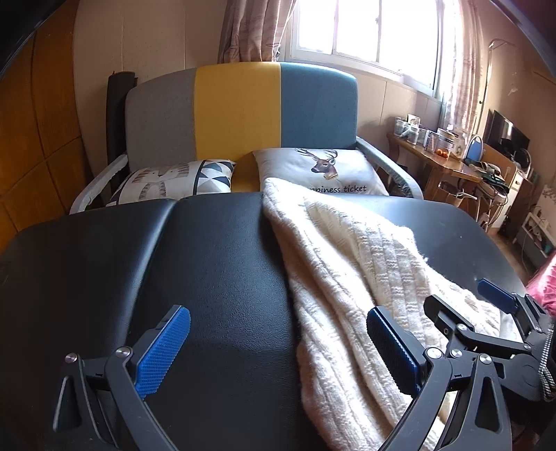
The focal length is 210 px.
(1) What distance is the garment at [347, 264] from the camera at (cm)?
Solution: Around 27 cm.
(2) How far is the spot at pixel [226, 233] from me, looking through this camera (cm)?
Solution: Around 37 cm.
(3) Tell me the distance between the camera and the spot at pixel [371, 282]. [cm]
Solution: Around 25 cm.
